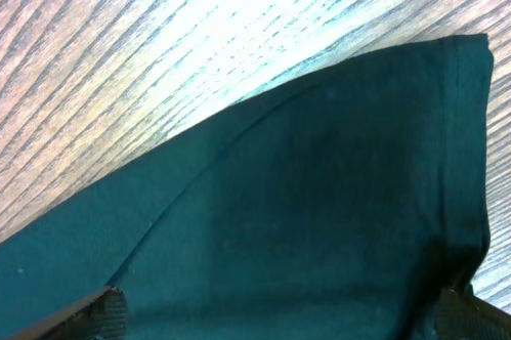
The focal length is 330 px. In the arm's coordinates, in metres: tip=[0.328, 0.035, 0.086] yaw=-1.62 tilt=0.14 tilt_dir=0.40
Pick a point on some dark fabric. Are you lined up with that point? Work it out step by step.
Dark fabric: at (296, 218)
Going straight down, the gripper lands at: (291, 195)
Error right in the image ≈ 0.003 m
Error up in the image ≈ -0.014 m
Image right, in the arm's axes = (cos(yaw), sin(yaw)) = (cos(-1.62), sin(-1.62)) = (-0.049, -0.999)
Image up, in the arm's axes = (-sin(yaw), cos(yaw)) = (0.999, -0.049)
Move = error right × image right + error up × image up = 0.003 × (-0.049, -0.999) + (-0.014) × (0.999, -0.049) = (-0.014, -0.002) m
New position = tip + move = (0.328, 0.035) + (-0.014, -0.002) = (0.314, 0.033) m
Length of the move = √((-0.014)² + (-0.002)²) = 0.014 m
Lined up (within 0.02 m)? 0.014 < 0.02, so yes
